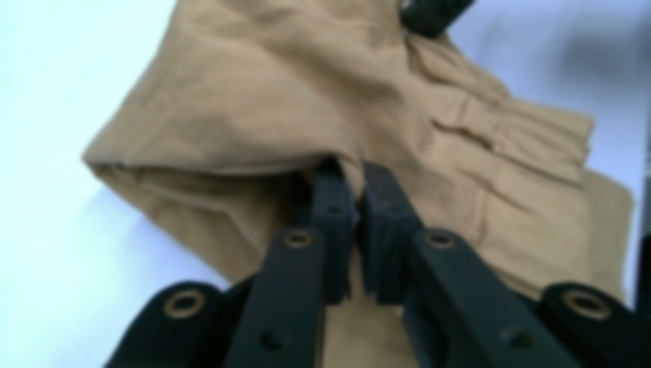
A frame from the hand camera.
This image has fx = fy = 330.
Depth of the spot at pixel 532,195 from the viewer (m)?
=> 0.159 m
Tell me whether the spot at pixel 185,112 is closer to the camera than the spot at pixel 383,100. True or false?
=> true
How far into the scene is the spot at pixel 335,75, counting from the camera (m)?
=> 0.115 m
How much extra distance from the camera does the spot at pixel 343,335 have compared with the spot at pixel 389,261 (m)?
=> 0.060 m
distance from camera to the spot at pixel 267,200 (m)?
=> 0.111 m
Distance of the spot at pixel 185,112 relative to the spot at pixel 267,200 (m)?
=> 0.037 m
